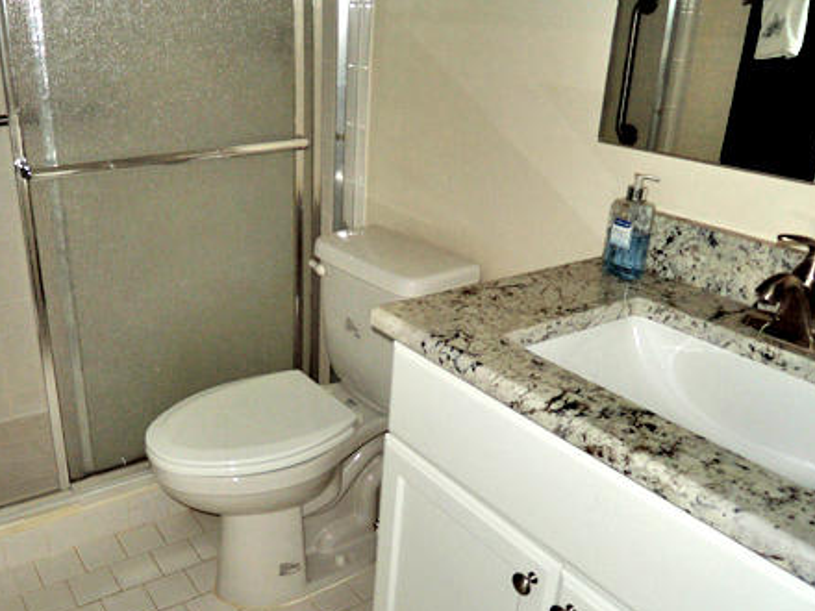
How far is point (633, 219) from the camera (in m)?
1.23
